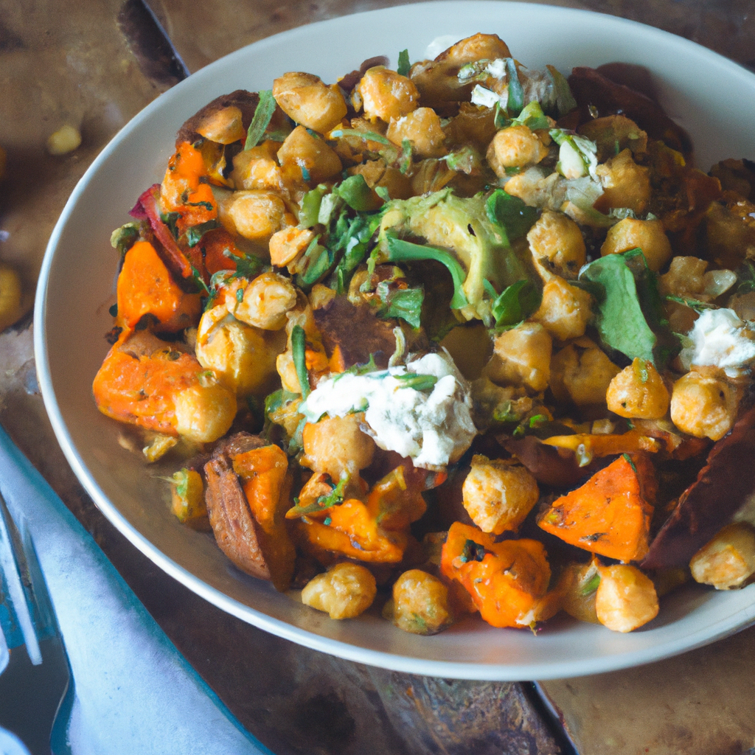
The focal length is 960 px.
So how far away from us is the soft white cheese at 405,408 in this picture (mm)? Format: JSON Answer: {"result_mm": 159}
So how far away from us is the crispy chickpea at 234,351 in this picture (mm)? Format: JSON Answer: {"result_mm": 175}
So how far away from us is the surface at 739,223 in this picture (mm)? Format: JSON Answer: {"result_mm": 176}
